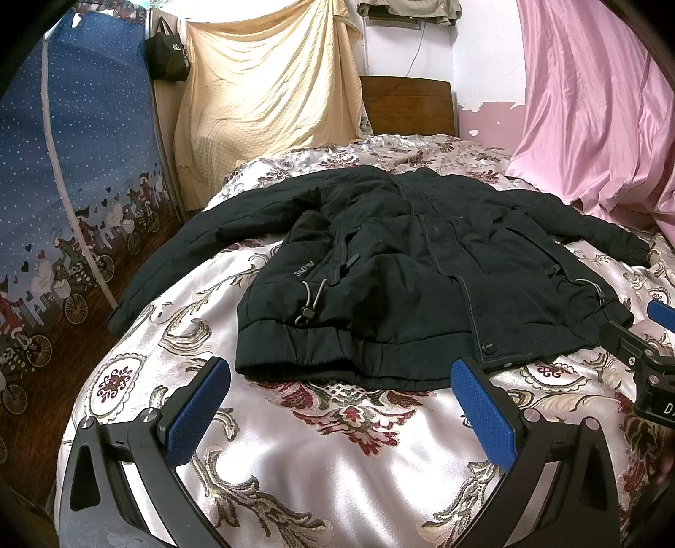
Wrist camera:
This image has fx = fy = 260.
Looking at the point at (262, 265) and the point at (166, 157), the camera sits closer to the point at (262, 265).
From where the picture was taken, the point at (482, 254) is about 30.8 centimetres away.
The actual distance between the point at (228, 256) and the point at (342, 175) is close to 36.4 centimetres.
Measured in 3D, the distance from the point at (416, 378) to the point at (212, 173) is 137.8 centimetres.
